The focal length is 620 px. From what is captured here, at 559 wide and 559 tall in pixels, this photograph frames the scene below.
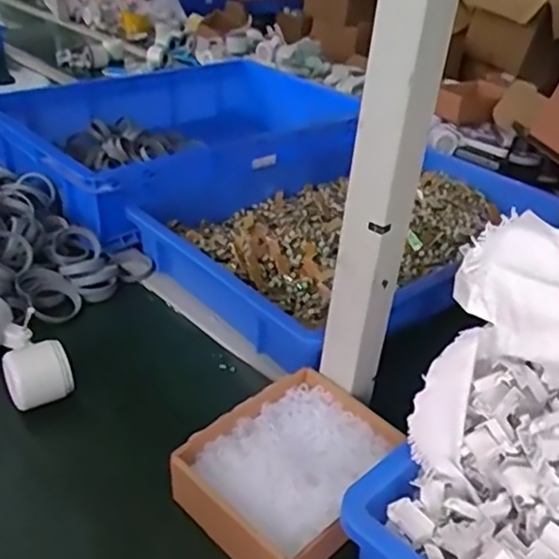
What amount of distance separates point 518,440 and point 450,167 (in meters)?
0.686

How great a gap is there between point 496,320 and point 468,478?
0.127 metres

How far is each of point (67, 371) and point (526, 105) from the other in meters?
1.067

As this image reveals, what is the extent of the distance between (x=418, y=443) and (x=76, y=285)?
467mm

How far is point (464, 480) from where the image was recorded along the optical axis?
467 mm

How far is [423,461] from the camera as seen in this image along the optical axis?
46.7 centimetres

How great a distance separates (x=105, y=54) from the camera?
1705mm

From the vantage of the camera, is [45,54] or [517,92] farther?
[45,54]

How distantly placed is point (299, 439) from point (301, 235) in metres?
0.368

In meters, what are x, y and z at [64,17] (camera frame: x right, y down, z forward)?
(-0.691, -0.841, 1.986)

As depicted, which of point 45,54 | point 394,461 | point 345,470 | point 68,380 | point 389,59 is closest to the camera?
point 389,59

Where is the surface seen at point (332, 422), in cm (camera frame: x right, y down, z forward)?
(4.9, 13.1, 56.6)

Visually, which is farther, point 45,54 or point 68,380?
point 45,54

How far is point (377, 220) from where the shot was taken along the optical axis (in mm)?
483

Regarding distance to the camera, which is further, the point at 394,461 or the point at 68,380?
the point at 68,380

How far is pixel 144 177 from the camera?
822mm

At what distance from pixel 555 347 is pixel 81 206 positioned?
651 mm

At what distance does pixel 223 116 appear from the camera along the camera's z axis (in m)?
1.227

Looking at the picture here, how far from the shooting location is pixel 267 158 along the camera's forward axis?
99.0 centimetres

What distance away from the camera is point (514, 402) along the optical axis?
45.5cm

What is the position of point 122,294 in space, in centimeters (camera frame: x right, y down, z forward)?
(-19.7, 1.9, 77.6)

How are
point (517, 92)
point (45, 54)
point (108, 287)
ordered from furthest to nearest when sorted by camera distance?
point (45, 54)
point (517, 92)
point (108, 287)

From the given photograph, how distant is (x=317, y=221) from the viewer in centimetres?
88.6
